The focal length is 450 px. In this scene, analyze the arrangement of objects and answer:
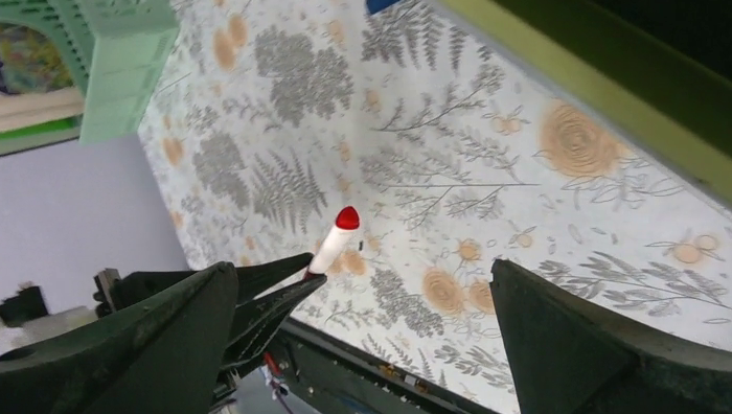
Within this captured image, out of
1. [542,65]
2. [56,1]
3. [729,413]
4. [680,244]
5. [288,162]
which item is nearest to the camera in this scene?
[729,413]

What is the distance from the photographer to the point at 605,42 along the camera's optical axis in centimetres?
17.5

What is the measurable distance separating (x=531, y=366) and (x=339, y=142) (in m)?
0.300

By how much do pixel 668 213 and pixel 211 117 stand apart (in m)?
0.476

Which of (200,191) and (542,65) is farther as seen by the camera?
(200,191)

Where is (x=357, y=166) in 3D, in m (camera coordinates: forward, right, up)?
(0.384, -0.008, 0.034)

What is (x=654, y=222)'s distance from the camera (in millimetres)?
231

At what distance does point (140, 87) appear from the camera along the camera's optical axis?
24.19 inches

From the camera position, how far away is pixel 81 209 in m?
0.800

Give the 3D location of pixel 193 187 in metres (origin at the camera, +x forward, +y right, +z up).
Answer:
(0.675, -0.257, 0.029)

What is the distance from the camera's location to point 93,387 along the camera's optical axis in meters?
0.071

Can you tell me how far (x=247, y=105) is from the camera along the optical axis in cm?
47.3

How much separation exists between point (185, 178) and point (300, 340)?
303mm

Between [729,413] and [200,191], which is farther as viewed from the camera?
[200,191]

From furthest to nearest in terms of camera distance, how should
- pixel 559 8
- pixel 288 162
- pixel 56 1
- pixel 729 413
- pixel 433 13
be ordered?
pixel 56 1, pixel 288 162, pixel 433 13, pixel 559 8, pixel 729 413

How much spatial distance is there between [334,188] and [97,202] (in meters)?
0.609

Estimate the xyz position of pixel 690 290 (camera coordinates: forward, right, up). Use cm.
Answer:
(23.0, 16.7, -4.3)

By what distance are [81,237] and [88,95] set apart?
34.6 cm

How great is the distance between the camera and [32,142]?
0.648 metres

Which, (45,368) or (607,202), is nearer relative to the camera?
(45,368)

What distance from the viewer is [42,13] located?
58.4 centimetres

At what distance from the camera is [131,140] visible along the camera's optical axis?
849 millimetres
